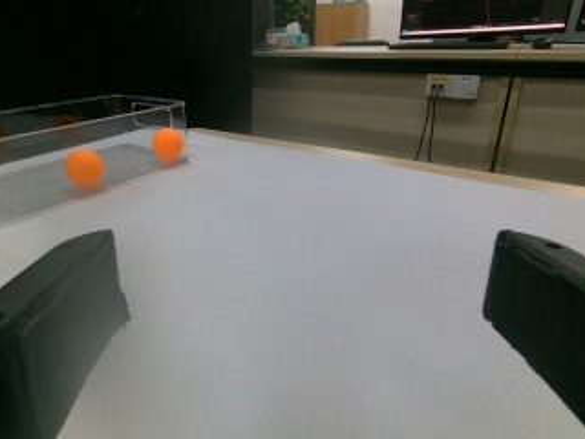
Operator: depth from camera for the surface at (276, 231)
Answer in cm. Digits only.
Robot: 34.0
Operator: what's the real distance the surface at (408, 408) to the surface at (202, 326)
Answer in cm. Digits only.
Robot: 11.7
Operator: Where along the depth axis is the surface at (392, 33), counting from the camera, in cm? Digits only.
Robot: 215.0
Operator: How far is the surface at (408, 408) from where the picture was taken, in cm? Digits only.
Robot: 18.2
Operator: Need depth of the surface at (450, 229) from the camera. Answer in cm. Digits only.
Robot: 34.2
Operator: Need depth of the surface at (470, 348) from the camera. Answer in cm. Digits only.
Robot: 21.6
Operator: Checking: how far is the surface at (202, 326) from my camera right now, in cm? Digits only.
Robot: 22.9
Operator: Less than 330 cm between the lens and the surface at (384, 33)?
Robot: Yes.
